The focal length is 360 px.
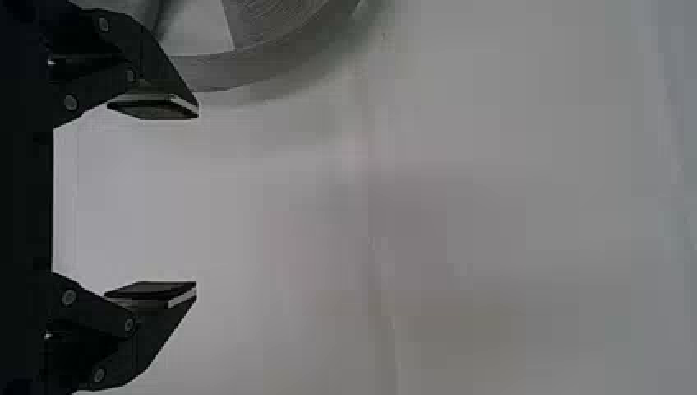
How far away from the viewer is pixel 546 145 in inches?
11.89

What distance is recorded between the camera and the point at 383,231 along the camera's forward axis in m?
0.283

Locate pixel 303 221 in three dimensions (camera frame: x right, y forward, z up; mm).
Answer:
(-37, 279, -16)

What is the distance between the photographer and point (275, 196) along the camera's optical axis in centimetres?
27.9

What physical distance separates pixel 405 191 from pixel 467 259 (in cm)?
7.5

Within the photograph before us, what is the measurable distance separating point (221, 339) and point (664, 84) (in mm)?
441

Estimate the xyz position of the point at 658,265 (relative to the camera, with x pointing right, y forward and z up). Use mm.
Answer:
(266, 303, -56)

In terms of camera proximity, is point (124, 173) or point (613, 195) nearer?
point (124, 173)

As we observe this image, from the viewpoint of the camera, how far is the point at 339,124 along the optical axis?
288 mm

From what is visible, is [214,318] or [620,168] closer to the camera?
[214,318]

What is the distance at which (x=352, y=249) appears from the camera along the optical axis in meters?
0.280

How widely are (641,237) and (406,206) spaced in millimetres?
210

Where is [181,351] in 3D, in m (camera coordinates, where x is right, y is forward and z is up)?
(-0.127, 0.266, -0.114)

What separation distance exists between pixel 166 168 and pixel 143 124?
4.0 cm

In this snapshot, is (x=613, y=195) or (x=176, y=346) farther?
(x=613, y=195)

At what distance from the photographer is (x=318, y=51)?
289mm

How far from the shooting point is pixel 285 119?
0.285 m

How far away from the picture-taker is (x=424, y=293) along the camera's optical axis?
283mm

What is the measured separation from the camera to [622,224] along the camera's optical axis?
303 mm

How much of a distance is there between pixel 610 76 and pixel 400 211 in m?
0.229
